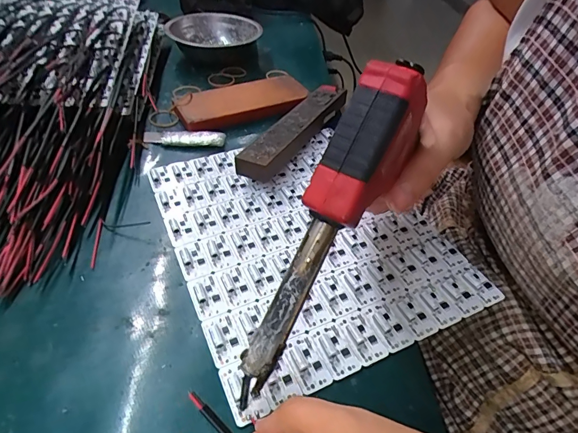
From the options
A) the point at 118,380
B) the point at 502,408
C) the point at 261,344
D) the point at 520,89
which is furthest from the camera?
the point at 502,408

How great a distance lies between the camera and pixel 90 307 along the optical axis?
0.260 m

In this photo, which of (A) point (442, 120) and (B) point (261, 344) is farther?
(A) point (442, 120)

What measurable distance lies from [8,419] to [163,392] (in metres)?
0.079

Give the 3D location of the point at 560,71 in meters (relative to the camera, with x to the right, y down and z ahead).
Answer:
(0.157, -0.084, 0.226)

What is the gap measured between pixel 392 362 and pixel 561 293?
10.4 centimetres

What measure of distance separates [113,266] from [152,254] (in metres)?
0.028

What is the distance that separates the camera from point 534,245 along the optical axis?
0.232 meters

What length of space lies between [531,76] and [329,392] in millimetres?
230

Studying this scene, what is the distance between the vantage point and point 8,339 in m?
0.239

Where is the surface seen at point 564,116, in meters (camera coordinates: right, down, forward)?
(0.156, -0.057, 0.221)

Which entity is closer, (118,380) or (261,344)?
(261,344)

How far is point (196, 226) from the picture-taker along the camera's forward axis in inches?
12.39

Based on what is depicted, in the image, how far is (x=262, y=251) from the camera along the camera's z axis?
0.300 meters

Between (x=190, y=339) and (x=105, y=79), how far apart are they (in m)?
0.281

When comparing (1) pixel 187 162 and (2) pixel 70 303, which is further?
(1) pixel 187 162

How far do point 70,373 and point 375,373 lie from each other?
17.8 cm

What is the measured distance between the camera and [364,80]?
190 mm

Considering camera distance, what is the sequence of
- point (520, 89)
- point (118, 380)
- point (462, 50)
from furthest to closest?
point (462, 50) → point (520, 89) → point (118, 380)

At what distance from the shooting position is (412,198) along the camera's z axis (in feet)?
0.768

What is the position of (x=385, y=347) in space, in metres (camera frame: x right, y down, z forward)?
(0.061, 0.082, 0.245)

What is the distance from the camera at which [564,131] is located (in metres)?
0.216

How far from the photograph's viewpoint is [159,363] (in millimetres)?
232
